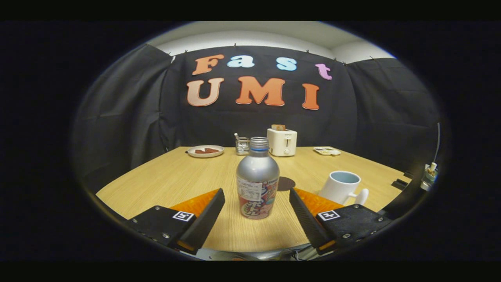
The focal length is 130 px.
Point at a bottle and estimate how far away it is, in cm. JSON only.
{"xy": [258, 171], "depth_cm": 16.2}
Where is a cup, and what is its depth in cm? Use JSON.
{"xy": [331, 191], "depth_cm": 18.3}
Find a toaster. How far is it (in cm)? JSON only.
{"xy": [282, 138], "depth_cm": 55.3}
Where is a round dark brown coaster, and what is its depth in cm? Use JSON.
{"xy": [286, 182], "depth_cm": 31.7}
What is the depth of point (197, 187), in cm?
29.8
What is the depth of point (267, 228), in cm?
16.7
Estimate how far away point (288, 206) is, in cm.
22.0
